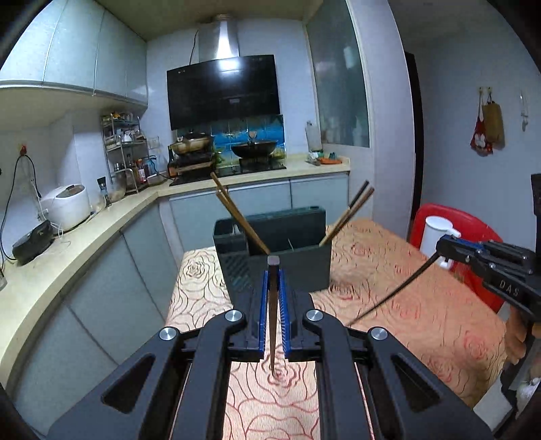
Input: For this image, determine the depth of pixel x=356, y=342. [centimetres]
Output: 6.8 centimetres
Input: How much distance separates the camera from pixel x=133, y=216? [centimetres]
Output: 83.6 centimetres
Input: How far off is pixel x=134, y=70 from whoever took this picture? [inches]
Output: 39.3 inches
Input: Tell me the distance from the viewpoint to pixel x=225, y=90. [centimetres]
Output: 130.5 centimetres
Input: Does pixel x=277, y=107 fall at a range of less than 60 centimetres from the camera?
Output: No
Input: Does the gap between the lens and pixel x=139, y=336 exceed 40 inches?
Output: No
